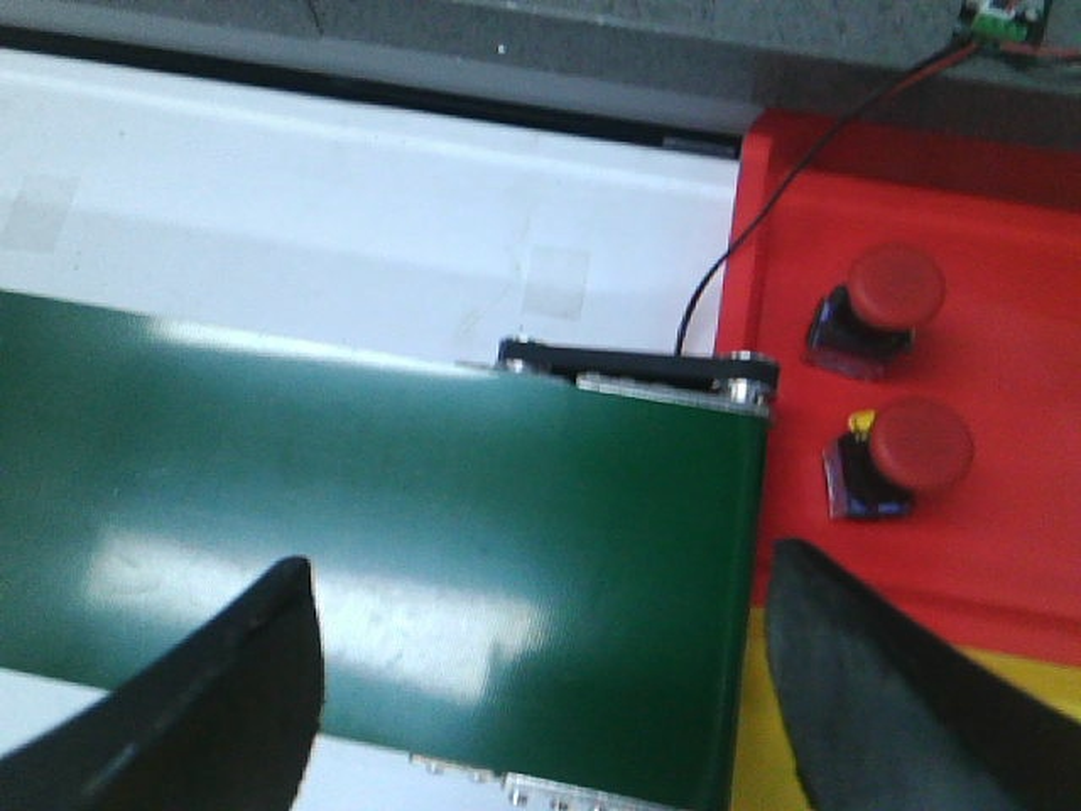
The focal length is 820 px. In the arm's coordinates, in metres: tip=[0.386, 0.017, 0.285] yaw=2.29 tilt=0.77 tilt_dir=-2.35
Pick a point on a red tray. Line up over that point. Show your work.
Red tray: pixel (982, 565)
Spot straight below the gripper: (594, 692)
Offset right in the picture ≈ 0.167 m
Offset up in the picture ≈ 0.049 m
Picture right, in the arm's axes = (cos(yaw), sin(yaw)) = (cos(2.29), sin(2.29)) = (-0.659, 0.752)
Picture up, in the arm's axes = (-sin(yaw), cos(yaw)) = (-0.752, -0.659)
Move = offset right × picture right + offset up × picture up = 0.167 × (-0.659, 0.752) + 0.049 × (-0.752, -0.659) = (-0.147, 0.093) m
Goal = tip + move = (0.386, 0.017) + (-0.147, 0.093) = (0.239, 0.110) m
Length of the move = √((-0.147)² + 0.093²) = 0.174 m
Already lined up (within 0.02 m)? 0.174 ≥ 0.02, so no
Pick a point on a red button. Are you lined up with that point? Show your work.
Red button: pixel (896, 283)
Spot straight below the gripper: (594, 692)
Offset right in the picture ≈ 0.128 m
Offset up in the picture ≈ 0.147 m
Picture right, in the arm's axes = (cos(yaw), sin(yaw)) = (cos(2.29), sin(2.29)) = (-0.659, 0.752)
Picture up, in the arm's axes = (-sin(yaw), cos(yaw)) = (-0.752, -0.659)
Move = offset right × picture right + offset up × picture up = 0.128 × (-0.659, 0.752) + 0.147 × (-0.752, -0.659) = (-0.195, -0.001) m
Goal = tip + move = (0.386, 0.017) + (-0.195, -0.001) = (0.191, 0.016) m
Length of the move = √((-0.195)² + (-0.001)²) = 0.195 m
Lined up (within 0.02 m)? 0.195 ≥ 0.02, so no
